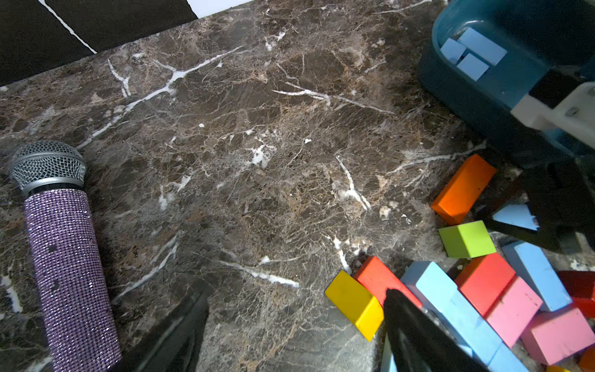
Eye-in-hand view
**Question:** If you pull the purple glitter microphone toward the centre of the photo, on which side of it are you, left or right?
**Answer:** right

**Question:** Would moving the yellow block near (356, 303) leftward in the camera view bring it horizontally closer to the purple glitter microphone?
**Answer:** yes

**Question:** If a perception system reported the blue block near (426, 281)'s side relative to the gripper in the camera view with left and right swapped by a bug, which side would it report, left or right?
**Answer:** left

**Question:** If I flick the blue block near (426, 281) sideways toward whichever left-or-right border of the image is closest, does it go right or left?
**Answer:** right

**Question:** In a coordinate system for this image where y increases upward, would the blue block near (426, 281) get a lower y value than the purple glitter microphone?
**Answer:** yes

